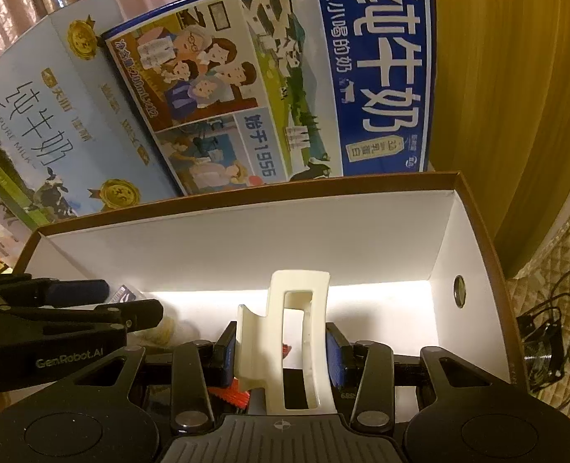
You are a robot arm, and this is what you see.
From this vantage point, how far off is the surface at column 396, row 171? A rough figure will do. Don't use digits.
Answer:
thirty-one centimetres
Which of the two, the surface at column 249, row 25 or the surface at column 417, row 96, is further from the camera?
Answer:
the surface at column 417, row 96
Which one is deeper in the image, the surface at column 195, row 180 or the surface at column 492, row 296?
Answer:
the surface at column 195, row 180
